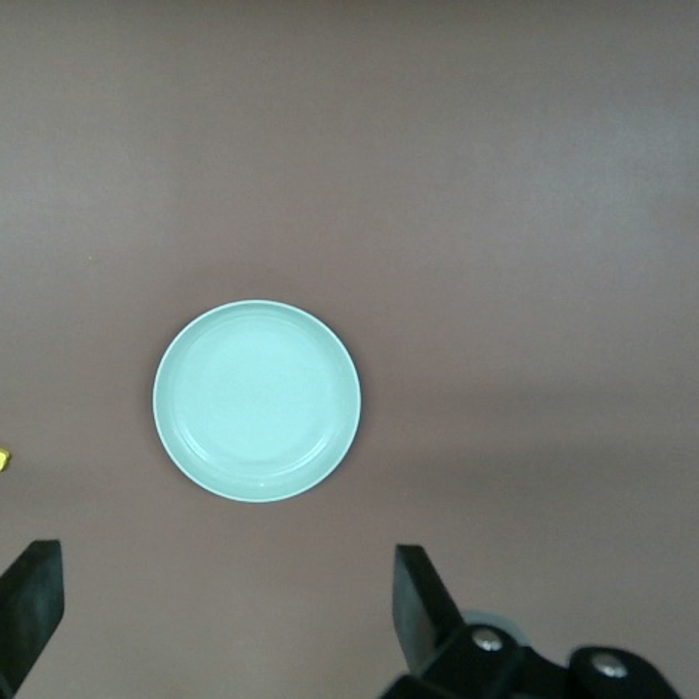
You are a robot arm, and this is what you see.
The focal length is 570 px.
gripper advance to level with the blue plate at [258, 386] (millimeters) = 394
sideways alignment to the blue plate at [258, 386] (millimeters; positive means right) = 3
